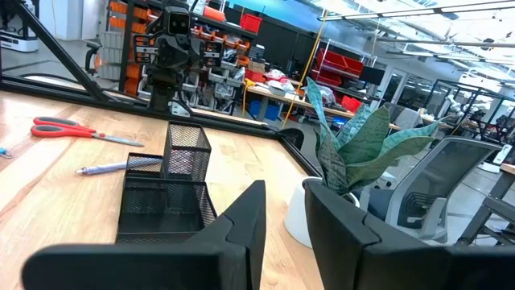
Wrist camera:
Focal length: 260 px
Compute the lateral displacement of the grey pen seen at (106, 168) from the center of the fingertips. Best guess: 250 millimetres to the left.
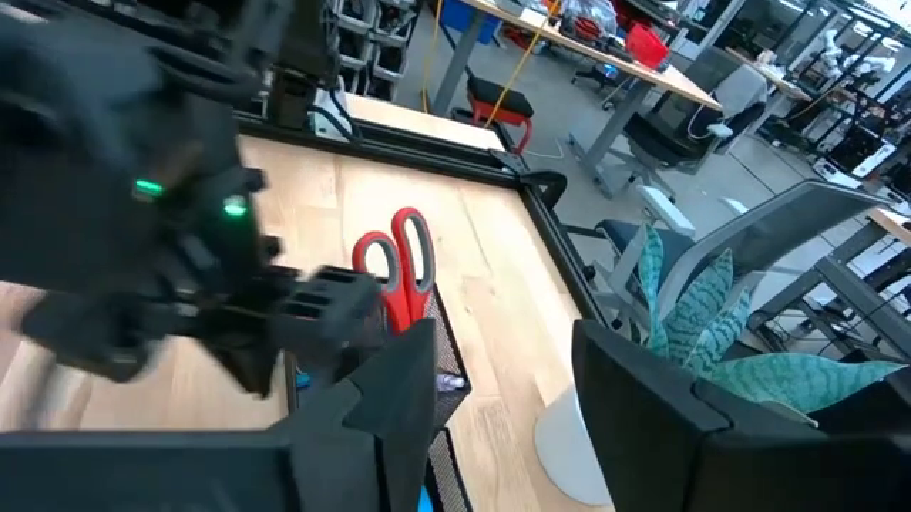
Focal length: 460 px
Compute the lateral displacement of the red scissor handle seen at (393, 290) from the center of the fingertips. Best guess: 57 millimetres to the left.
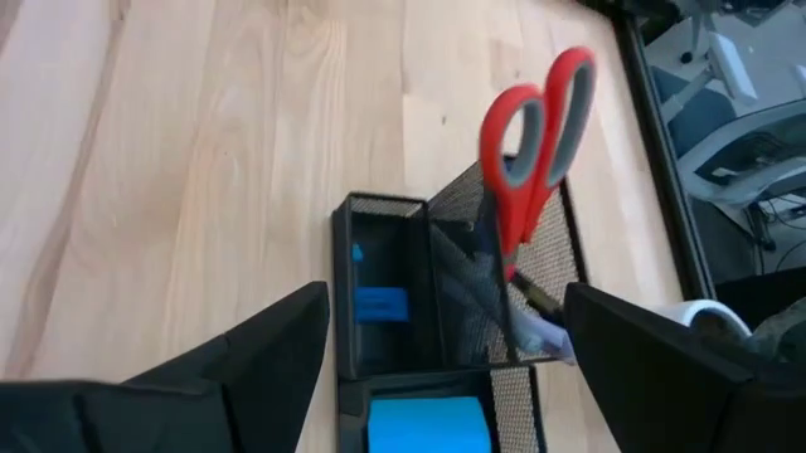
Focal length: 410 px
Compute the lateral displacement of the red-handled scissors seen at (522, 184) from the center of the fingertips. Best guess: 43 millimetres to the right.
